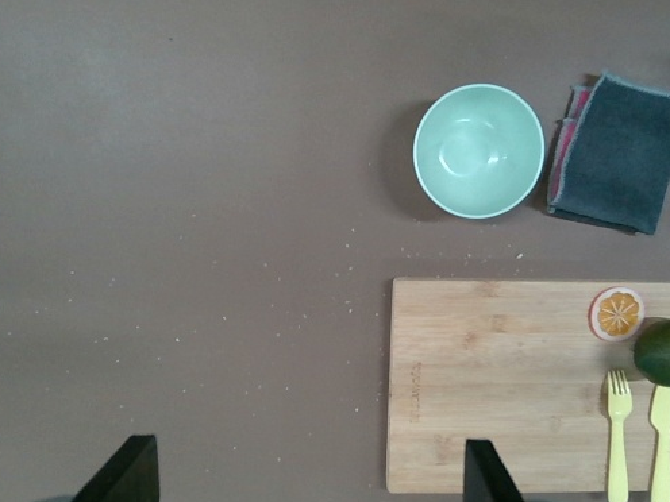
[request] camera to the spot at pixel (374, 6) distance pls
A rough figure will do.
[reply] 50 cm
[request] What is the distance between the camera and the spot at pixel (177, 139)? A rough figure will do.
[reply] 52 cm
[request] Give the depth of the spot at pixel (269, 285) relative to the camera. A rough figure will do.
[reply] 54 cm
